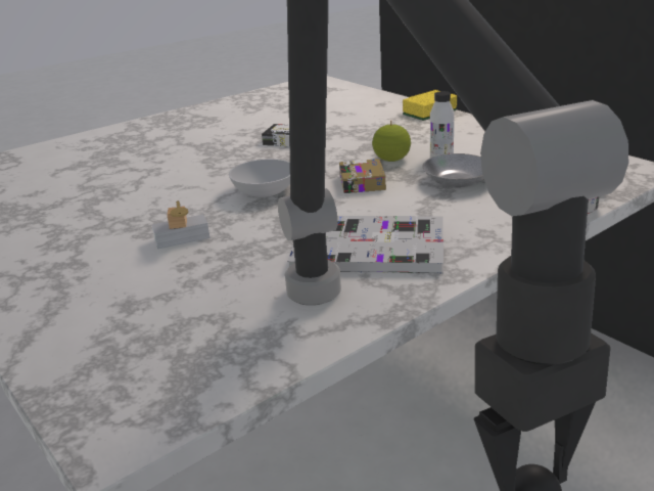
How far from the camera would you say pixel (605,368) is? Approximately 0.441 metres.
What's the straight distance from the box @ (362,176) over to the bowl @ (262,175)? Approximately 0.196 metres.
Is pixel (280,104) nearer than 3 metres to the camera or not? Yes.
